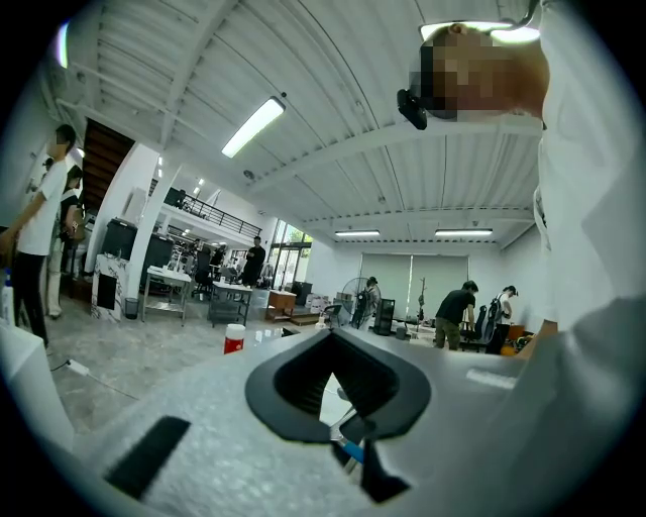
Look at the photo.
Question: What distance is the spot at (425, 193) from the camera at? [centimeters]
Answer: 223.8 centimeters

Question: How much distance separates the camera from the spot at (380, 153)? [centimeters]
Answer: 173.7 centimeters

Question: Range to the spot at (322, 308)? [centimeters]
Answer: 474.1 centimeters

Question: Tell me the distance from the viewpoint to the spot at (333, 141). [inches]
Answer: 67.0 inches

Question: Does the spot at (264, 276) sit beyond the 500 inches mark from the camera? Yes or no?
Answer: No

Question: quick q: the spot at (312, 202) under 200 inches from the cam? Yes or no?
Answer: Yes

